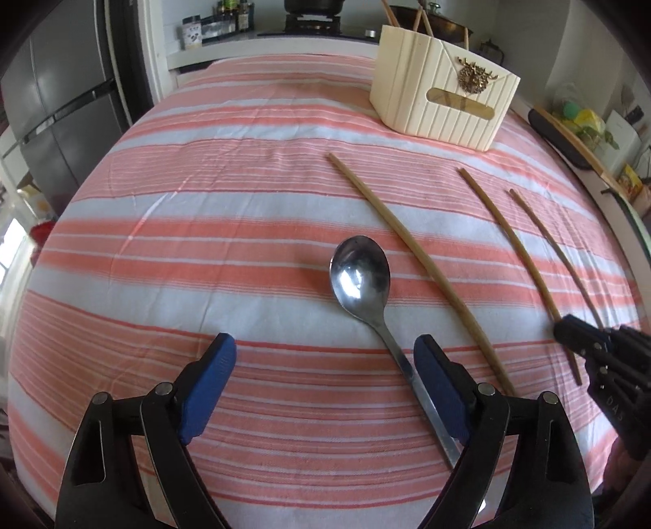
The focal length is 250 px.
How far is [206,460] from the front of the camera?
3.25 inches

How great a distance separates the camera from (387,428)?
0.100 metres

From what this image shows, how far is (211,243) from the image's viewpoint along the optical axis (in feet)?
0.485

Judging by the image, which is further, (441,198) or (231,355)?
(441,198)

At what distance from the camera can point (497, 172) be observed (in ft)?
0.774

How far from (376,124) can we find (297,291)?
22.7 cm

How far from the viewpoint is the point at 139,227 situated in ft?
0.493

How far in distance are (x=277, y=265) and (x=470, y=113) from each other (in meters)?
0.277

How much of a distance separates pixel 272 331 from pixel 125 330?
92 millimetres

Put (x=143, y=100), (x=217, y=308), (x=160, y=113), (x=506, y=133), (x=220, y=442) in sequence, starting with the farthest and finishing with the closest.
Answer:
1. (x=143, y=100)
2. (x=506, y=133)
3. (x=160, y=113)
4. (x=217, y=308)
5. (x=220, y=442)

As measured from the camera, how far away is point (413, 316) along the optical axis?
0.438ft

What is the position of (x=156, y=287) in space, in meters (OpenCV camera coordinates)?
(-0.101, 0.011, 0.128)

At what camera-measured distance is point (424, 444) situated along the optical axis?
0.310 feet

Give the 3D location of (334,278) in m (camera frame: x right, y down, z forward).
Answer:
(0.006, 0.004, 0.126)

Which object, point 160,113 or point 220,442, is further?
point 160,113

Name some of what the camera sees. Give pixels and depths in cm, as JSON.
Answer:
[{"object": "spoon", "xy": [359, 280], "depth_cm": 12.8}]

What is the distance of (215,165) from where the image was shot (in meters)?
0.191

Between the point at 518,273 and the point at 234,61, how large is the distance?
69.4cm
